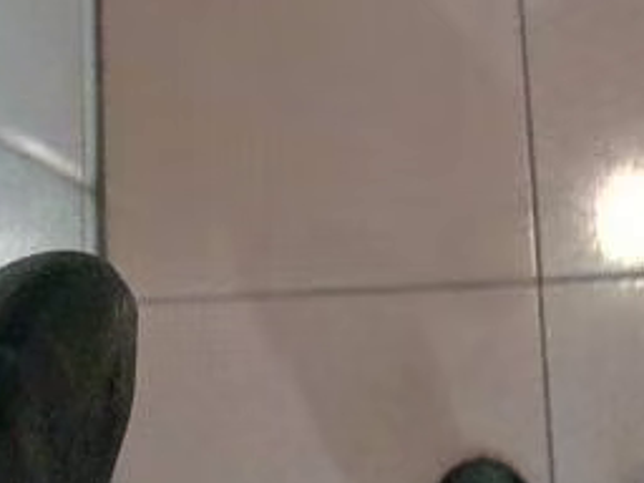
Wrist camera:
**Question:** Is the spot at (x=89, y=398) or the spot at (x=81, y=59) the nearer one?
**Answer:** the spot at (x=89, y=398)

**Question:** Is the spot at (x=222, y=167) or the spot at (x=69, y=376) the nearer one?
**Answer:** the spot at (x=69, y=376)

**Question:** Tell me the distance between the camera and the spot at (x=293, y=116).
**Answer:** 70.8 centimeters

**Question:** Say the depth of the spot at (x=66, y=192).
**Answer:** 63.7 centimeters

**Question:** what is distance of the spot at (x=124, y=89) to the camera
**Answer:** 72.1 centimeters

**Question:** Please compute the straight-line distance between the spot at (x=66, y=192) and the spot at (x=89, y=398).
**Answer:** 56.6 centimeters

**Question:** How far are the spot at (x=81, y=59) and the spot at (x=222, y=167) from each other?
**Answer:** 11.5 centimeters

